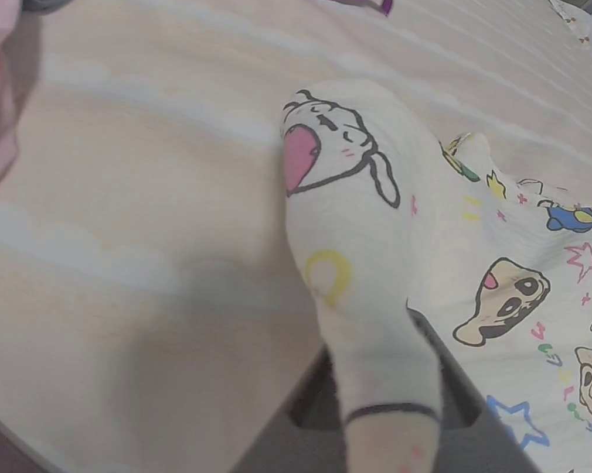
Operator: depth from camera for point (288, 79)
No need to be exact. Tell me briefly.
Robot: Looking through the camera, point (288, 79) is about 16 cm away.
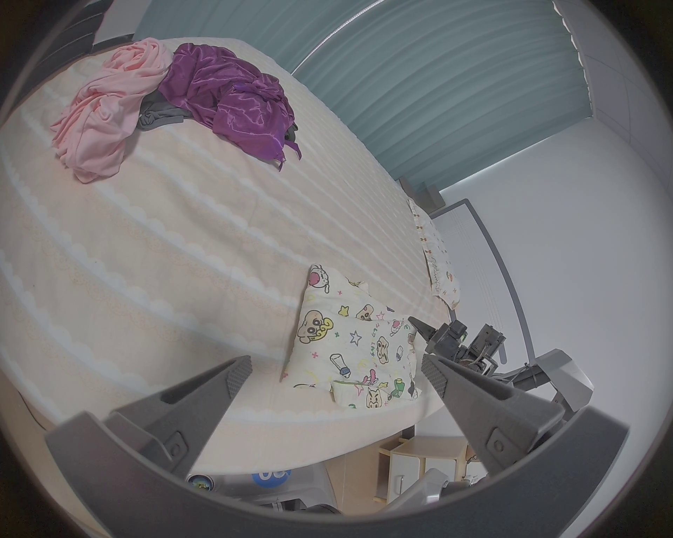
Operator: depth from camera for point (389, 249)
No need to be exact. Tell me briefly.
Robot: Looking through the camera, point (389, 249) is about 62 cm away.
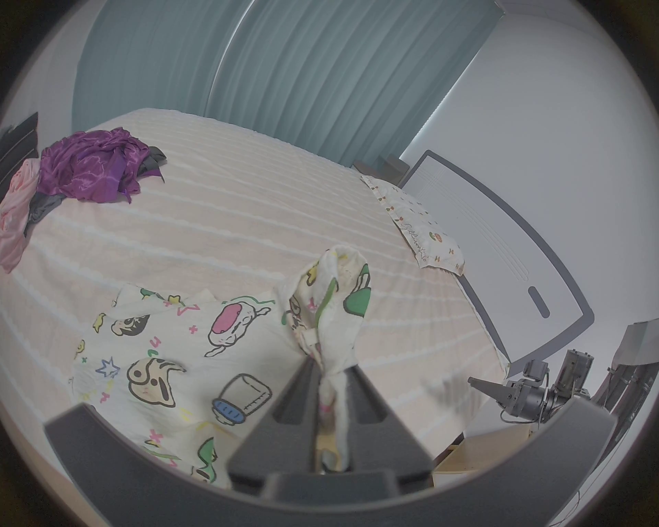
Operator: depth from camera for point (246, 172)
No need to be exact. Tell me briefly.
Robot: Looking through the camera, point (246, 172) is about 50 cm away.
